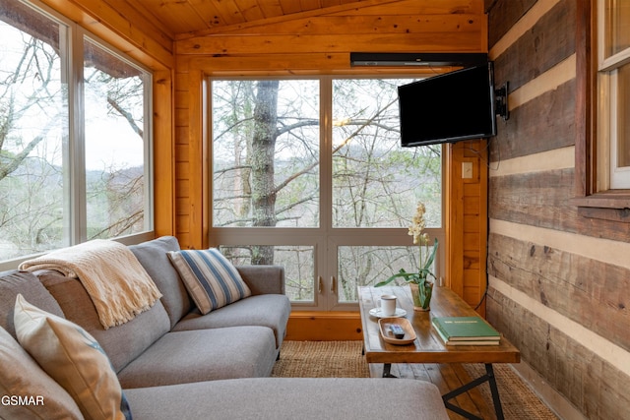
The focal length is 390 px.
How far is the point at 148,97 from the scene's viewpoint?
10.1ft

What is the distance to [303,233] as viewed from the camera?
10.6 ft

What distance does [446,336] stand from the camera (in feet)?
5.60

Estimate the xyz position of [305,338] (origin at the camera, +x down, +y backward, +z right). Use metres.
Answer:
(1.03, -3.14, -0.07)

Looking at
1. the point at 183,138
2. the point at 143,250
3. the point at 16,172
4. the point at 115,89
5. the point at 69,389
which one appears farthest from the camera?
the point at 183,138

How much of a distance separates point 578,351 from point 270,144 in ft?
8.06

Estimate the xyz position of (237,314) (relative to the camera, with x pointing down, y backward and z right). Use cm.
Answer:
(59, -223, -44)

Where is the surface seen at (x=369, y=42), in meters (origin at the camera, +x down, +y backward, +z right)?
(-1.31, -3.07, 0.43)

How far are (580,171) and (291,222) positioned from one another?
2.05m

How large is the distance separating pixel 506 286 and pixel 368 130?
61.0 inches

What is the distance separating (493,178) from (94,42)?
2855 mm

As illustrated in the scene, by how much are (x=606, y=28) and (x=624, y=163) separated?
1.94ft

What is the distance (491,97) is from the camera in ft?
8.37

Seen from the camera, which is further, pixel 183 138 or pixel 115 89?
pixel 183 138

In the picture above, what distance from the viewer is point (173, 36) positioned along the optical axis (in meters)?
3.15

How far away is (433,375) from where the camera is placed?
7.56 ft

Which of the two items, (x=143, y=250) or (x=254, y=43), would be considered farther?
(x=254, y=43)

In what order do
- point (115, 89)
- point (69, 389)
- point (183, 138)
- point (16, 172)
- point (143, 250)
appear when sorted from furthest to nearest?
point (183, 138) > point (115, 89) > point (143, 250) > point (16, 172) > point (69, 389)

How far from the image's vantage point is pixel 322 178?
10.5 ft

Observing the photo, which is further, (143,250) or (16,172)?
(143,250)

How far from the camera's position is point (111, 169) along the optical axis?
102 inches

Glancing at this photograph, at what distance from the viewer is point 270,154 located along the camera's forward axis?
3.26 m

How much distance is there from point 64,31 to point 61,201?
948 millimetres
